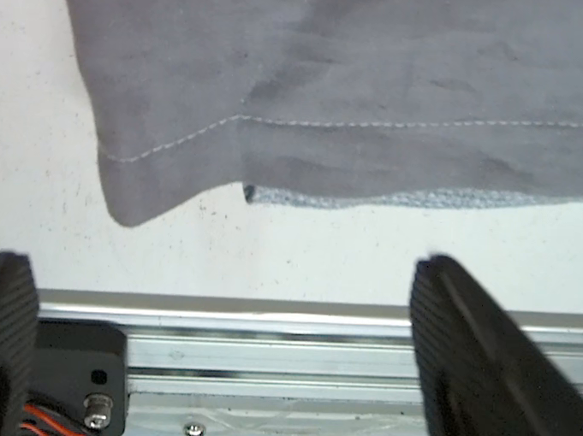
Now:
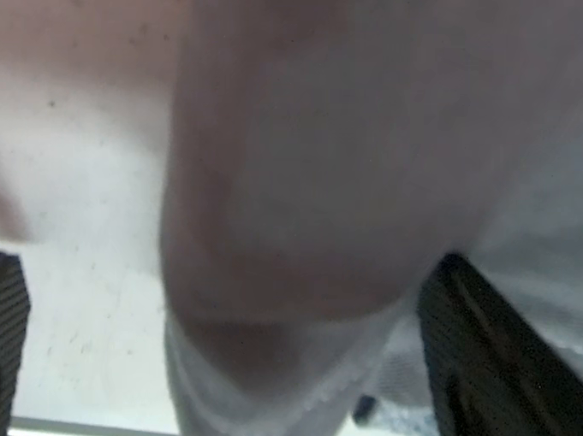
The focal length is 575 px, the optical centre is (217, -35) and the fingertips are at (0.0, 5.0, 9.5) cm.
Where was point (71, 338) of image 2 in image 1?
[76, 192]
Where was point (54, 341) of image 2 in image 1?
[65, 196]
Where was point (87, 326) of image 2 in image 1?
[84, 176]
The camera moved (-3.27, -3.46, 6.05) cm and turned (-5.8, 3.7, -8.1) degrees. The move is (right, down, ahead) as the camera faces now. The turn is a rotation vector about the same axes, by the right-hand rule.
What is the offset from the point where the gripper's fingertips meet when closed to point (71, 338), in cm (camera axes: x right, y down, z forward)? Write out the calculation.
Same point in image 1: (76, 192)
Lens distortion: small
Without the rotation = (76, 192) rotated by (5.8, -3.7, 8.1) degrees = (15, 107)
Disparity in y = 107 - 338 = -231 px
Pixels from centre = 107 - (-35) = 142 px
Depth = (focal length × move down - pixels from centre × move ahead) / disparity = (575 × (-3.46) - 142 × 6.05) / (-231) = (-1989.5 - 859.1) / (-231) = -2848.6 / (-231) = 12.3 cm
Right of the camera ≈ -3.1 cm
Down from the camera ≈ 7.5 cm
From the fingertips = (right, down, depth) - fingertips = (-3.1, 7.5, 12.3) - (0.0, 5.0, 9.5) = (-3.1, 2.5, 2.8) cm
Would closing now pinch that exact spot? no
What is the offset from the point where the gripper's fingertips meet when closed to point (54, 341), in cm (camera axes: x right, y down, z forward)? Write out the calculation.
Same point in image 1: (65, 196)
Lens distortion: small
Without the rotation = (65, 196) rotated by (5.8, -3.7, 8.1) degrees = (3, 109)
Disparity in y = 109 - 341 = -232 px
Pixels from centre = 109 - (-35) = 144 px
Depth = (focal length × move down - pixels from centre × move ahead) / disparity = (575 × (-3.46) - 144 × 6.05) / (-232) = (-1989.5 - 871.2) / (-232) = -2860.7 / (-232) = 12.3 cm
Right of the camera ≈ -3.5 cm
Down from the camera ≈ 7.6 cm
From the fingertips = (right, down, depth) - fingertips = (-3.5, 7.6, 12.3) - (0.0, 5.0, 9.5) = (-3.5, 2.6, 2.8) cm
Would closing now pinch that exact spot? no
